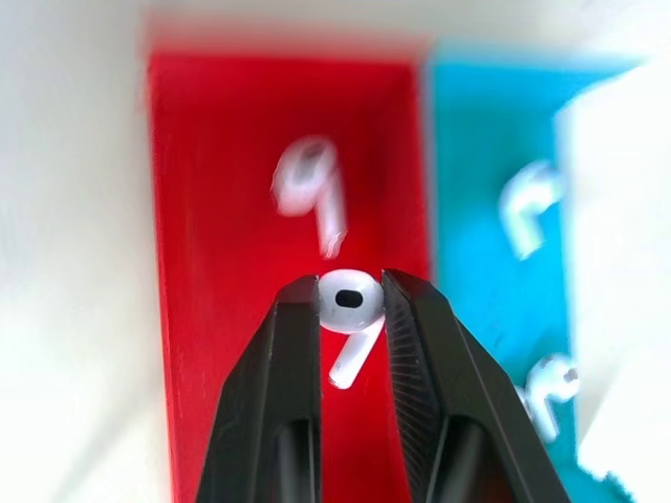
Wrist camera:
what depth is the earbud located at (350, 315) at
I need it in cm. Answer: 9.8 centimeters
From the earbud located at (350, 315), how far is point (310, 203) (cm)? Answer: 5.5 centimeters
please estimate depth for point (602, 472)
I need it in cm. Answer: 17.5 centimeters
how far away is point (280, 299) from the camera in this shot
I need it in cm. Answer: 8.1 centimeters
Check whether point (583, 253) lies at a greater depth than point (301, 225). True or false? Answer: true
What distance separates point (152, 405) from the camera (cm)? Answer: 13.5 centimeters
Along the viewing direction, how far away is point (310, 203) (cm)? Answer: 14.1 centimeters
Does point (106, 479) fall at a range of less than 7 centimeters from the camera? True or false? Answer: false
